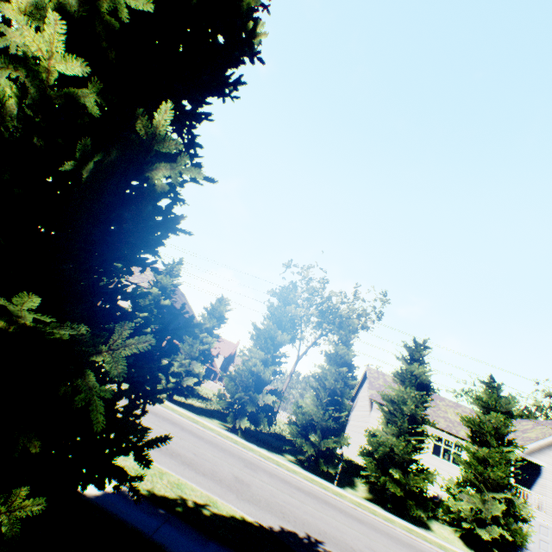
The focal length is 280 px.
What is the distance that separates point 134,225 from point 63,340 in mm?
1294

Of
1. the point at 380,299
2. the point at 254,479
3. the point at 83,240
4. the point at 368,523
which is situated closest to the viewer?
the point at 83,240

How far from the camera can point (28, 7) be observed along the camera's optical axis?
215cm

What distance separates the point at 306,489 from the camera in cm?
1316

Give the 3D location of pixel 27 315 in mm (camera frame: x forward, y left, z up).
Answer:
(1784, 1609, -254)

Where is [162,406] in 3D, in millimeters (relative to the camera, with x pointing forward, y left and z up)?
(16375, 6729, -7753)

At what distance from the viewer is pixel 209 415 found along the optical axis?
2250 centimetres

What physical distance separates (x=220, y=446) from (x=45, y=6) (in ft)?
51.3

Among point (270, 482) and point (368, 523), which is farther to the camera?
point (368, 523)

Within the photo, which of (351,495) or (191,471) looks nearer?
(191,471)

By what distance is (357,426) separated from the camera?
3194 cm

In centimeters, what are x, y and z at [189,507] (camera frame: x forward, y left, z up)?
(593, 186, -498)

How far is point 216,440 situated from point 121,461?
910 centimetres

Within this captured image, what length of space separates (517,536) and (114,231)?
2524cm

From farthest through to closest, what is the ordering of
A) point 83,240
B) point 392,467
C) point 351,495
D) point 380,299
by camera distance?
point 380,299 > point 392,467 > point 351,495 > point 83,240

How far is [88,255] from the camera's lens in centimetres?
351

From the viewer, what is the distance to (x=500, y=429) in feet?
61.4

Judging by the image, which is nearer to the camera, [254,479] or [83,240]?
[83,240]

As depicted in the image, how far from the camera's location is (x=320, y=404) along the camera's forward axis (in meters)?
19.9

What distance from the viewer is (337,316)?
39125 mm

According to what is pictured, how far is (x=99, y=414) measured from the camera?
1764 millimetres

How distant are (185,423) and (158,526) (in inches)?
448

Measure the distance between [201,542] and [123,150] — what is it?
635 centimetres
